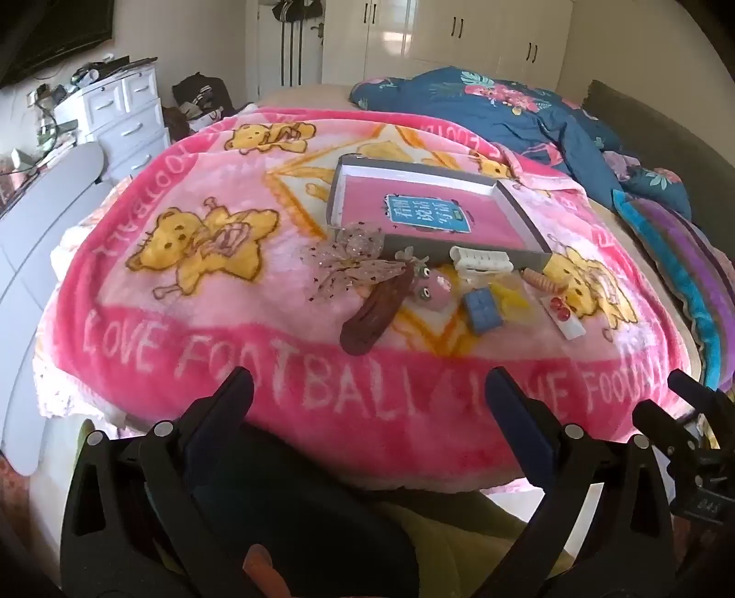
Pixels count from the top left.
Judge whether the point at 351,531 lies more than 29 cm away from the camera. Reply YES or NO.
NO
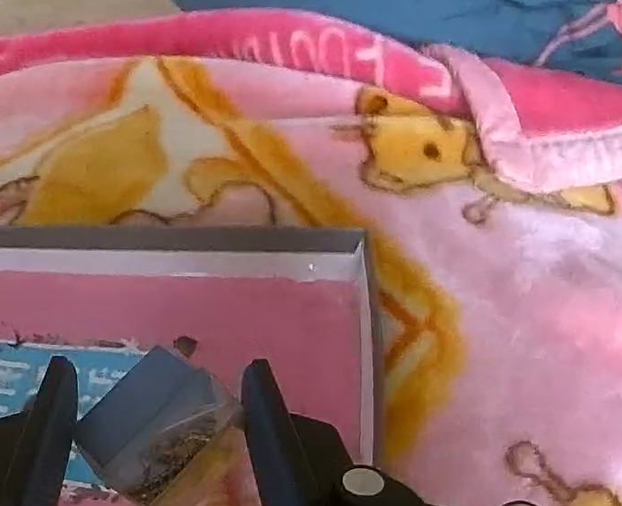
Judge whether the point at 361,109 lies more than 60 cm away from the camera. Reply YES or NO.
NO
